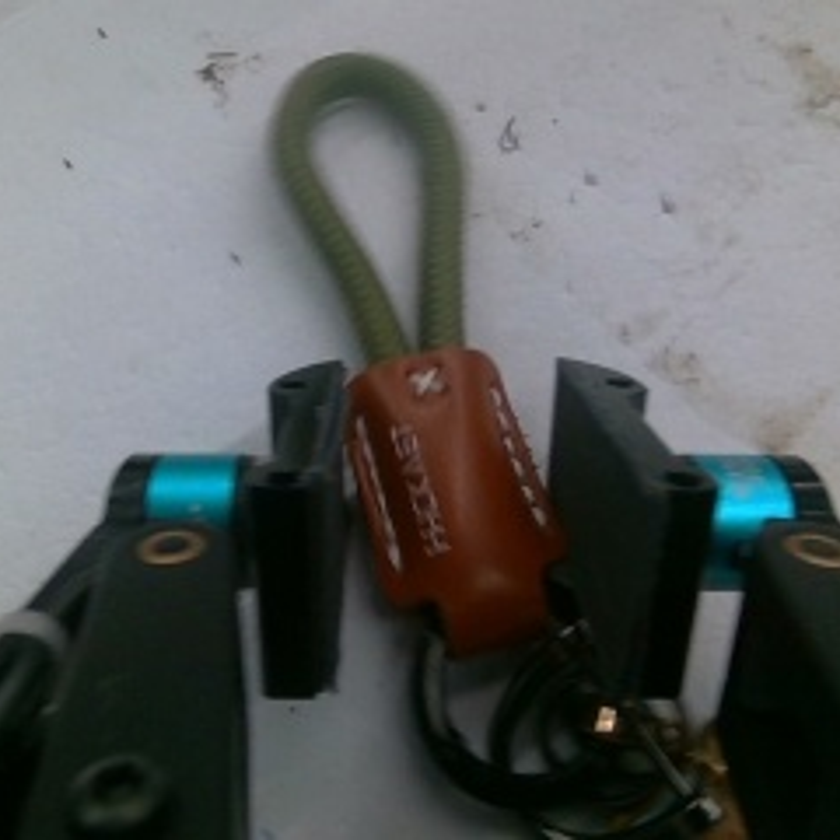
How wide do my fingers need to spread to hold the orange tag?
0.8 inches
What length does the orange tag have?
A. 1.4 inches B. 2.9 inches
A.
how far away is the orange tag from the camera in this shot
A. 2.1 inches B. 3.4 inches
B.
